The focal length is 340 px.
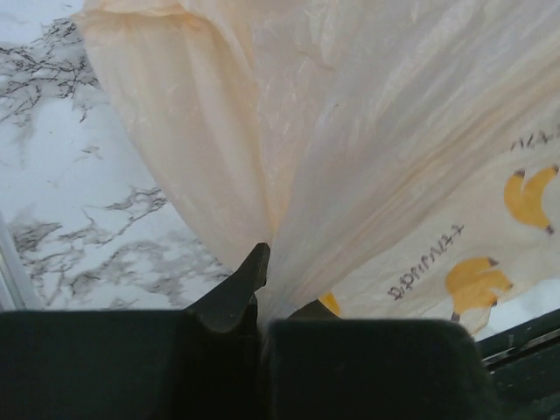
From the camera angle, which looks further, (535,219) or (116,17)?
(535,219)

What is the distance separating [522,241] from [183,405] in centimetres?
32.3

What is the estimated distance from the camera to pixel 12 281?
0.281m

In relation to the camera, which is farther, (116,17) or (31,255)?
(31,255)

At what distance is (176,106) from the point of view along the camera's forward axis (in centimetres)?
25.7

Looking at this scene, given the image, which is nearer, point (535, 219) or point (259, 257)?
point (259, 257)

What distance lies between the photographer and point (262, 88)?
26.1cm

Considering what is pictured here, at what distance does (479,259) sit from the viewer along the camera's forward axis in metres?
0.280

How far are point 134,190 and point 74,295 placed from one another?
10.1 cm

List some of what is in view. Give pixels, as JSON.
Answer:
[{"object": "film", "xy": [350, 131]}]

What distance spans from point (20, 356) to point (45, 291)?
0.310 meters

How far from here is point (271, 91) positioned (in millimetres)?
261

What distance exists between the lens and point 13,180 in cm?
27.8

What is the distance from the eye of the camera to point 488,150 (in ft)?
0.853

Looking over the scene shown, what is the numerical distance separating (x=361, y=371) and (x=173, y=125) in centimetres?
25.7

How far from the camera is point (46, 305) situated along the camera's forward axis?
283 millimetres

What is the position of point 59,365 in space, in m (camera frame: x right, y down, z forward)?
(-0.020, 0.014, 0.030)

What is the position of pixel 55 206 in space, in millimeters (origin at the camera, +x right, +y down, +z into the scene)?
(-188, -6, 281)
